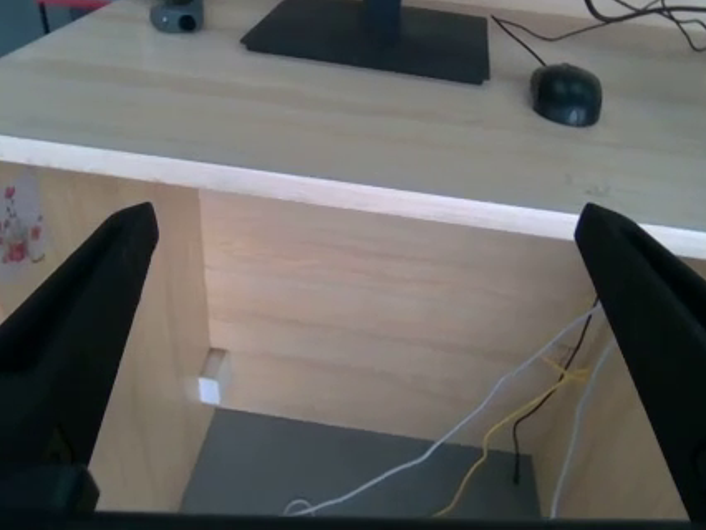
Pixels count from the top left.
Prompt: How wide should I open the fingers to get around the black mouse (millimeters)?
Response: It measures about 51 mm.

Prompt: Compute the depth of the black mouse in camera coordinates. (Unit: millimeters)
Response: About 423 mm.

